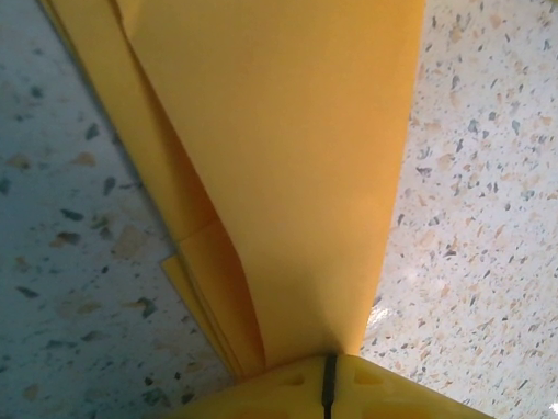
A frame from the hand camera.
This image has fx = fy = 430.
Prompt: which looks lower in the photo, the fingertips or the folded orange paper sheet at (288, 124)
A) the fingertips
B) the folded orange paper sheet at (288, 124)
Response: A)

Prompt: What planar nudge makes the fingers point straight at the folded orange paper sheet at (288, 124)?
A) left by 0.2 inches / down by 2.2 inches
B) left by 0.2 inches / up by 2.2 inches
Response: B)

